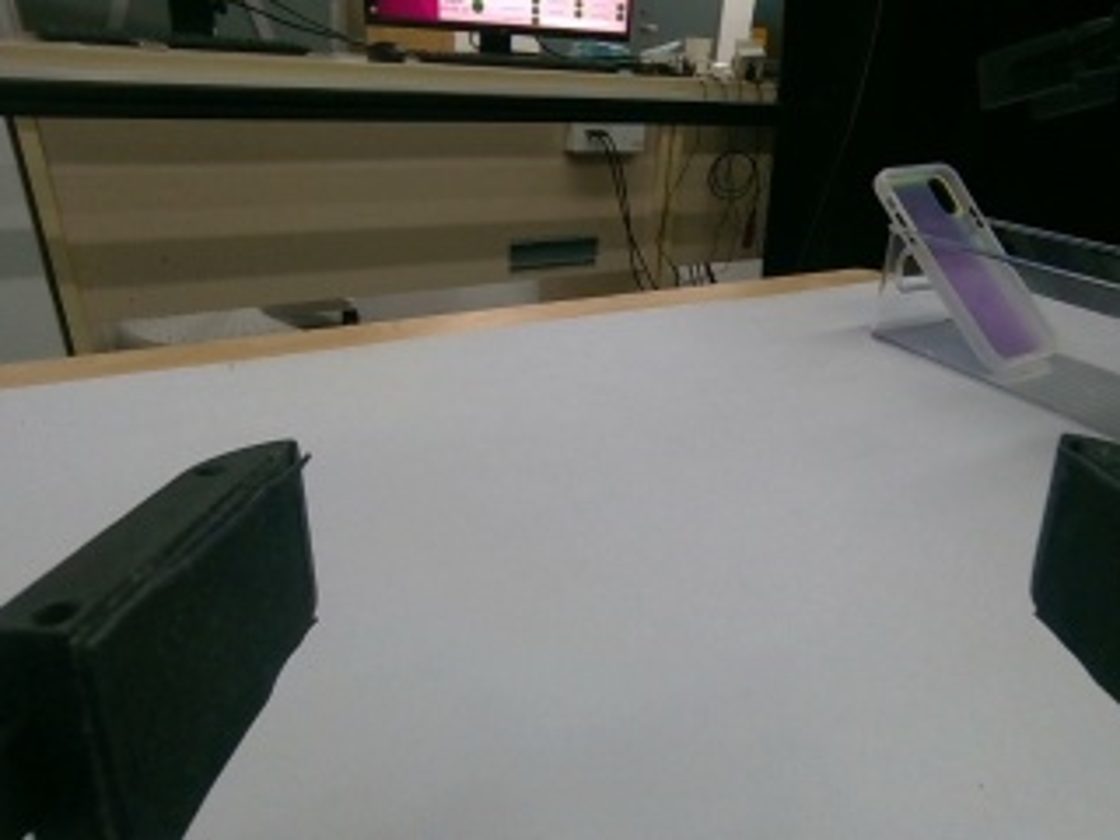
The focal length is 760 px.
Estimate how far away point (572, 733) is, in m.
0.19
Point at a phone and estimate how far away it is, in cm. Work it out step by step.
Location: (939, 218)
Edge pixels: (904, 168), (1032, 369)
Apparent size = √((1032 − 904)² + (369 − 168)²) = 238 px
True size ≈ 15.2 cm
Depth = focal length × true size / apparent size = 760 × 15.2 / 238 = 48.5 cm
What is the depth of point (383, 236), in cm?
146.2
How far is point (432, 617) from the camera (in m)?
0.23
